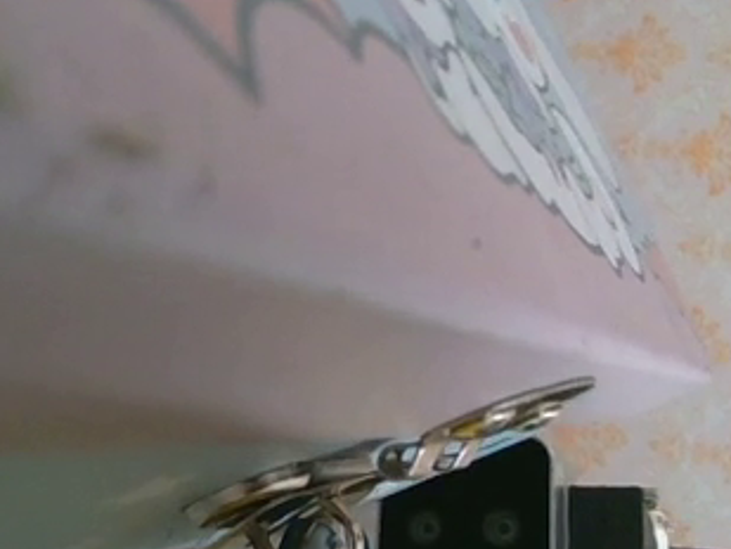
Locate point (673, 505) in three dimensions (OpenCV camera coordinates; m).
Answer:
(0.212, 0.160, 0.648)

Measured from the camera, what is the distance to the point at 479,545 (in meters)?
0.205

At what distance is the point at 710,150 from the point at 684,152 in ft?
0.057

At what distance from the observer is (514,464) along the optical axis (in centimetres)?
21.0

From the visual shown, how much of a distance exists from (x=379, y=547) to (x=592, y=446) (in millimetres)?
492

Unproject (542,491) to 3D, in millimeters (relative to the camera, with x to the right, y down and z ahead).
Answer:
(39, 48, 206)

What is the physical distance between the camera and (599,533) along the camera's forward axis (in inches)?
8.13

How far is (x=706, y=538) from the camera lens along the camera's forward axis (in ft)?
2.090

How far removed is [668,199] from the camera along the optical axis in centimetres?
69.1

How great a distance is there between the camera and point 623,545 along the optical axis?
0.671 feet

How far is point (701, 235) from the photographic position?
67.9 cm

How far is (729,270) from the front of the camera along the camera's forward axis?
670 mm

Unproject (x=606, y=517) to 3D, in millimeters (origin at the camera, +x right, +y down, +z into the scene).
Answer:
(54, 54, 207)

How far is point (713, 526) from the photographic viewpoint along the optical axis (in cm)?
63.8
